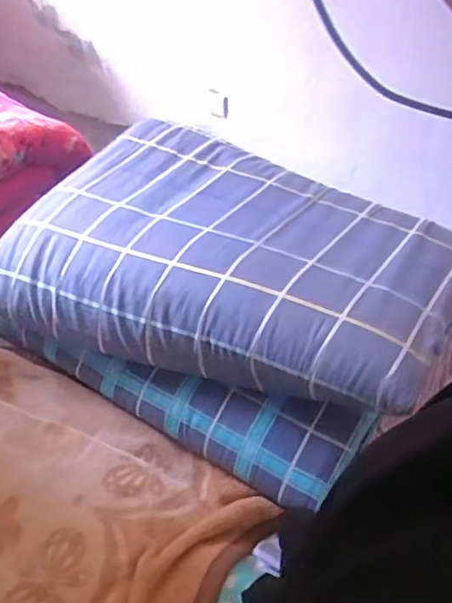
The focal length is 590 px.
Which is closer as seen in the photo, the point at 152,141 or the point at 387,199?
the point at 152,141

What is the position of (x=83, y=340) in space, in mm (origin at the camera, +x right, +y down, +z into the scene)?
(-264, 73, 1093)

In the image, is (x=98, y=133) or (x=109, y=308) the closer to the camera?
(x=109, y=308)

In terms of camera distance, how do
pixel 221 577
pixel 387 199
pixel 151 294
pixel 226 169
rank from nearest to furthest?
pixel 221 577, pixel 151 294, pixel 226 169, pixel 387 199

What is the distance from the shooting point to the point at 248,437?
1.000 m

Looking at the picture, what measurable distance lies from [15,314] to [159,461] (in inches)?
15.60

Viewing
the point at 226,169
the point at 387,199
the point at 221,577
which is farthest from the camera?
the point at 387,199

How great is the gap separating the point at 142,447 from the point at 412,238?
2.075 ft

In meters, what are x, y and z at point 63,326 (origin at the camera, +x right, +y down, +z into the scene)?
(-0.302, 0.046, 1.094)

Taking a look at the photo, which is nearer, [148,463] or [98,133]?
[148,463]

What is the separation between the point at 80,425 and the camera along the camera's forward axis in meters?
1.119

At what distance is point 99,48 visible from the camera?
2310 mm

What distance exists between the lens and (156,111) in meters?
2.500

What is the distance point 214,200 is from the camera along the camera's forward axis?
1.175 metres

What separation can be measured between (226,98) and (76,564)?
166.3 cm

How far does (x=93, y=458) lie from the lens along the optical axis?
1.060m

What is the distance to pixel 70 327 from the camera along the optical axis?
3.556 feet

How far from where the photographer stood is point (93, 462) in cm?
105.3

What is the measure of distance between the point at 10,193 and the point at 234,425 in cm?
79.4

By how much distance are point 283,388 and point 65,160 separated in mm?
854

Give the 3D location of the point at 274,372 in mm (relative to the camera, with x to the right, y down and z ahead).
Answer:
(75, 112, 917)

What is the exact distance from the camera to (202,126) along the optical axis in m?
2.263

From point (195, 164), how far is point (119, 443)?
1.988 feet
